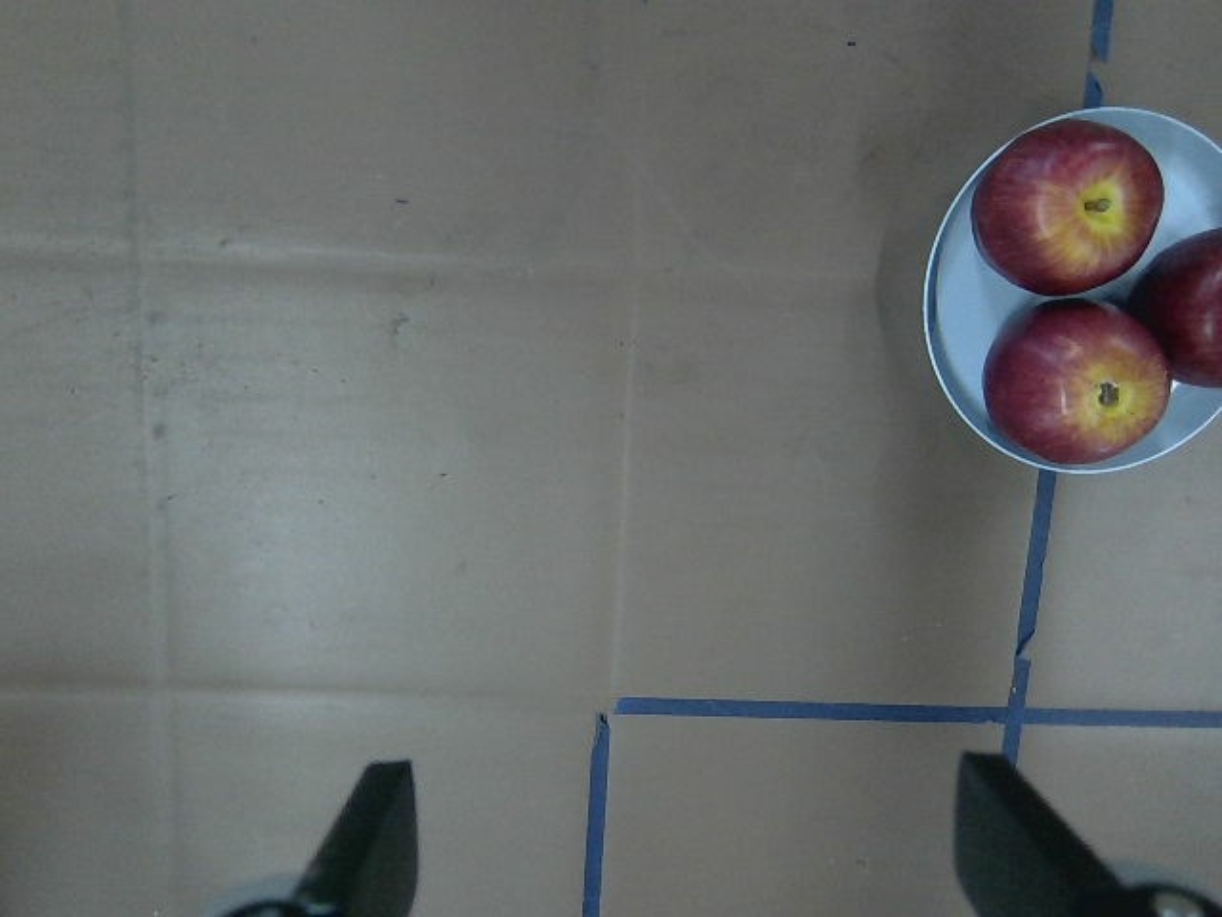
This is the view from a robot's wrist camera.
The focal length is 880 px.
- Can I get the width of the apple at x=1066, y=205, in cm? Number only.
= 8
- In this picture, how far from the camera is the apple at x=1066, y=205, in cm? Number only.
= 39
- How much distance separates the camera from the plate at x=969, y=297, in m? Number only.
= 0.46
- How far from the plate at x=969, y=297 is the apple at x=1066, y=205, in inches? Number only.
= 3
